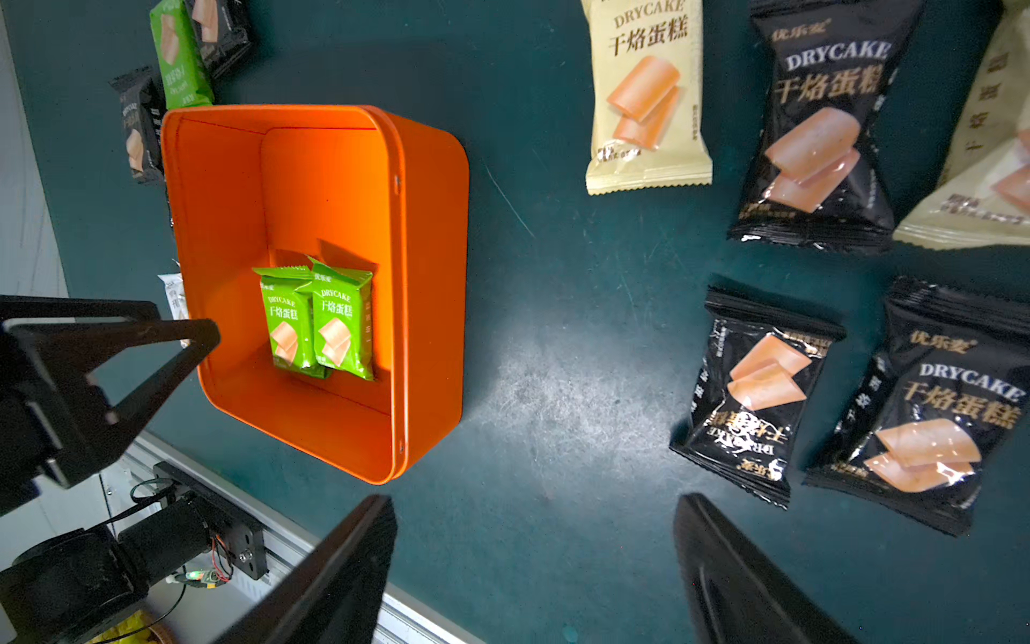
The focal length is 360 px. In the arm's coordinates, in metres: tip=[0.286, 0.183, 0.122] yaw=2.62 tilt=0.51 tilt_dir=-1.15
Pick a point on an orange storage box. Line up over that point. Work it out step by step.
Orange storage box: pixel (338, 184)
Spot straight below the gripper: (617, 380)
Offset right in the image ~ -0.195 m
Offset up in the image ~ 0.107 m
Image right, in the arm's axes = (cos(yaw), sin(yaw)) = (cos(2.62), sin(2.62)) = (-0.867, 0.498)
Image up, in the arm's axes = (-sin(yaw), cos(yaw)) = (-0.498, -0.867)
Move = offset right * image right + offset up * image up = -0.195 * (-0.867, 0.498) + 0.107 * (-0.498, -0.867) = (0.116, -0.190) m
New position = tip + move = (0.286, 0.183) + (0.116, -0.190) = (0.402, -0.007) m
Length of the move = sqrt(0.116**2 + (-0.190)**2) = 0.223 m
Lined up already (within 0.02 m)? 0.223 >= 0.02, so no
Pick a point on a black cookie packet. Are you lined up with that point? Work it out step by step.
Black cookie packet: pixel (763, 358)
Spot straight below the gripper: (617, 380)
Offset right in the image ~ 0.064 m
Offset up in the image ~ 0.024 m
Image right, in the arm's axes = (cos(yaw), sin(yaw)) = (cos(2.62), sin(2.62)) = (-0.867, 0.498)
Image up, in the arm's axes = (-sin(yaw), cos(yaw)) = (-0.498, -0.867)
Move = offset right * image right + offset up * image up = 0.064 * (-0.867, 0.498) + 0.024 * (-0.498, -0.867) = (-0.067, 0.011) m
New position = tip + move = (0.286, 0.183) + (-0.067, 0.011) = (0.219, 0.194) m
Length of the move = sqrt((-0.067)**2 + 0.011**2) = 0.068 m
Lined up (within 0.02 m)? 0.068 >= 0.02, so no
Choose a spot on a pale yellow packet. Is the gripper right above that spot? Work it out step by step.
Pale yellow packet: pixel (649, 151)
Spot straight below the gripper: (617, 380)
Offset right in the image ~ 0.012 m
Offset up in the image ~ 0.106 m
Image right, in the arm's axes = (cos(yaw), sin(yaw)) = (cos(2.62), sin(2.62)) = (-0.867, 0.498)
Image up, in the arm's axes = (-sin(yaw), cos(yaw)) = (-0.498, -0.867)
Move = offset right * image right + offset up * image up = 0.012 * (-0.867, 0.498) + 0.106 * (-0.498, -0.867) = (-0.063, -0.086) m
New position = tip + move = (0.286, 0.183) + (-0.063, -0.086) = (0.223, 0.097) m
Length of the move = sqrt((-0.063)**2 + (-0.086)**2) = 0.107 m
Lined up (within 0.02 m)? 0.107 >= 0.02, so no
